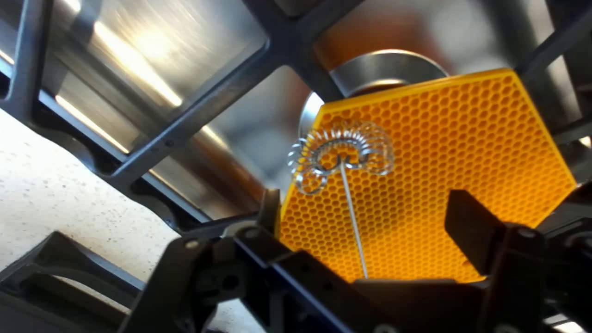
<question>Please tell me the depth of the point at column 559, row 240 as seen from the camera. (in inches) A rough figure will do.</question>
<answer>10 inches</answer>
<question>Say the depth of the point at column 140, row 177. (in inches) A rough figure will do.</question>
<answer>9 inches</answer>
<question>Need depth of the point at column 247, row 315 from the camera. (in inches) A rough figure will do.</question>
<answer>16 inches</answer>
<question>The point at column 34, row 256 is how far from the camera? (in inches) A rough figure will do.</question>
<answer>11 inches</answer>
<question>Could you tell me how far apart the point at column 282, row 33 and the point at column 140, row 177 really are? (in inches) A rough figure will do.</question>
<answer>5 inches</answer>
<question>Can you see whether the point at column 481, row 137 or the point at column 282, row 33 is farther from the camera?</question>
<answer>the point at column 481, row 137</answer>
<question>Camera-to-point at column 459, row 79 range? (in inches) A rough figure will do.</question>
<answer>7 inches</answer>
